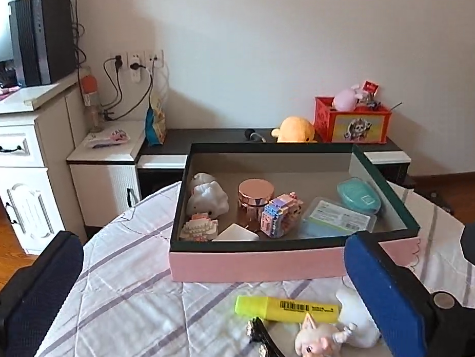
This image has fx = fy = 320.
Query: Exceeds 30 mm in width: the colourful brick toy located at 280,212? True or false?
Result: True.
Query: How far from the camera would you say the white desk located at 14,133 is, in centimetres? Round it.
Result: 98 cm.
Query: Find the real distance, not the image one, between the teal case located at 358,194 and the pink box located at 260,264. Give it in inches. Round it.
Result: 7 in.
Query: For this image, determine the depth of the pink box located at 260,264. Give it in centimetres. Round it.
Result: 31 cm.
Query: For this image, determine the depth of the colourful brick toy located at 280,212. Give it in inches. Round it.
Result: 14 in.
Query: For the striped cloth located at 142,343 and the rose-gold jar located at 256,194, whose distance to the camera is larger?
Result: The rose-gold jar.
